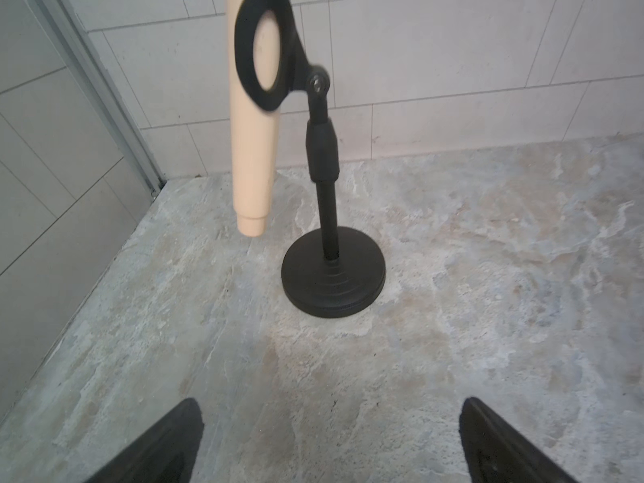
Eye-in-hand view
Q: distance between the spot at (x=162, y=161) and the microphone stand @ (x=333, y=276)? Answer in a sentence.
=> Going straight from the spot at (x=162, y=161) to the microphone stand @ (x=333, y=276) covers 15.3 inches.
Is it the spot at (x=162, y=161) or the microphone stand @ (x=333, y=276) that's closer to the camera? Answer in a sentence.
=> Of the two, the spot at (x=162, y=161) and the microphone stand @ (x=333, y=276), the one nearest the camera is the microphone stand @ (x=333, y=276).
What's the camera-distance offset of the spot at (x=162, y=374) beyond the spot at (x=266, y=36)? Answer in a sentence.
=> The range offset of the spot at (x=162, y=374) beyond the spot at (x=266, y=36) is 3.5 inches.
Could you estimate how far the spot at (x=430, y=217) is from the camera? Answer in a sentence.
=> The spot at (x=430, y=217) appears at a camera distance of 12.5 inches.
